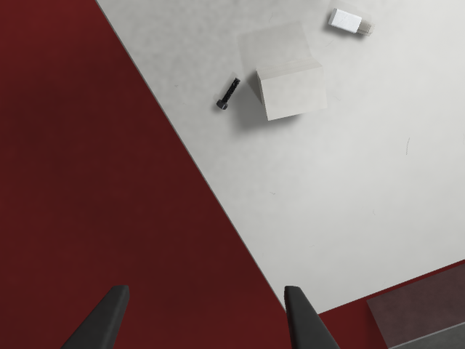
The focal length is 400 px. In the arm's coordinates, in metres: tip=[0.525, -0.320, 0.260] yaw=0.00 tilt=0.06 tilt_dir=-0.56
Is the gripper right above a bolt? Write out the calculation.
Bolt: pixel (227, 95)
Spot straight below the gripper: (211, 85)
Gap right in the image ≈ 0.016 m
Gap up in the image ≈ -0.009 m
Image right, in the arm's axes = (cos(yaw), sin(yaw)) = (cos(0.00), sin(0.00)) = (1.000, 0.000)
Image up, in the arm's axes = (-sin(yaw), cos(yaw)) = (0.000, 1.000)
Move = gap right · image right + gap up · image up = 0.016 · (1.000, 0.000) + (-0.009) · (0.000, 1.000) = (0.016, -0.009) m
New position = tip + move = (0.525, -0.320) + (0.016, -0.009) = (0.541, -0.329) m
Distance to move = √(0.016² + (-0.009)²) = 0.018 m
Lined up (within 0.02 m)? 0.018 < 0.02, so yes
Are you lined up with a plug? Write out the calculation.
Plug: pixel (350, 22)
Spot straight below the gripper: (211, 85)
Gap right in the image ≈ 0.130 m
Gap up in the image ≈ 0.059 m
Image right, in the arm's axes = (cos(yaw), sin(yaw)) = (cos(0.00), sin(0.00)) = (1.000, 0.000)
Image up, in the arm's axes = (-sin(yaw), cos(yaw)) = (0.000, 1.000)
Move = gap right · image right + gap up · image up = 0.130 · (1.000, 0.000) + 0.059 · (0.000, 1.000) = (0.130, 0.059) m
New position = tip + move = (0.525, -0.320) + (0.130, 0.059) = (0.655, -0.261) m
Distance to move = √(0.130² + 0.059²) = 0.143 m
Lined up (within 0.02 m)? 0.143 ≥ 0.02, so no
